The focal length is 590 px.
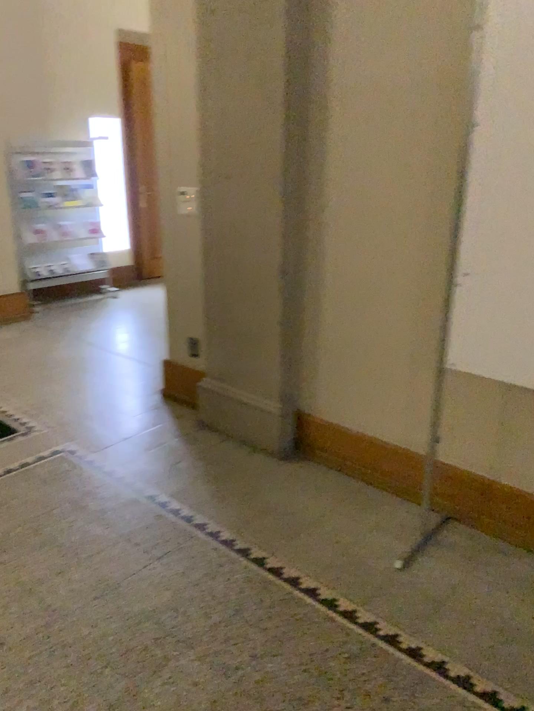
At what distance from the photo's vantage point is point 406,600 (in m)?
2.01

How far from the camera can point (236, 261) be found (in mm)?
2873

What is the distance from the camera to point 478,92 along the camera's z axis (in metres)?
1.79

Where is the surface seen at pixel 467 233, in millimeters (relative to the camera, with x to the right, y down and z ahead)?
(649, -369, 1896)

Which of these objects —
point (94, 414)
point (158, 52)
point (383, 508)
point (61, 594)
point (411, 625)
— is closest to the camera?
point (411, 625)

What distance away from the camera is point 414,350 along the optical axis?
2.46 meters

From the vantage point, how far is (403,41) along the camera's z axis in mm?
2176

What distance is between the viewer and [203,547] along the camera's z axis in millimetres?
2277

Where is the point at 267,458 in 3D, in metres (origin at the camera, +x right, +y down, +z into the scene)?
(0.01, 0.55, 2.94)

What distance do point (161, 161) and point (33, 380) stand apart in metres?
1.72

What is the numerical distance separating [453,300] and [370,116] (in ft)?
2.83

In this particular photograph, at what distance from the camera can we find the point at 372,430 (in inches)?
106

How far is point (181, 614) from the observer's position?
1948mm

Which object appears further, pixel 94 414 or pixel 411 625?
pixel 94 414

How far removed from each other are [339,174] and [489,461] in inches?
52.2

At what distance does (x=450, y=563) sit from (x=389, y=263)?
1.20m

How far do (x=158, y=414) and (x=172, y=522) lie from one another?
109cm

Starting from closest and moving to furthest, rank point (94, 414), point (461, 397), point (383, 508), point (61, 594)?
point (61, 594)
point (461, 397)
point (383, 508)
point (94, 414)

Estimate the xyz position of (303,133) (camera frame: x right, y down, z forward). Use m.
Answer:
(0.16, -0.93, 2.54)

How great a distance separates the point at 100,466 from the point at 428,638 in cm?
169

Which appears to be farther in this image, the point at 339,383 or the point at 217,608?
the point at 339,383

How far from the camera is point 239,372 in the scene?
120 inches

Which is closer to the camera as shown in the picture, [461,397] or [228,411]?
[461,397]
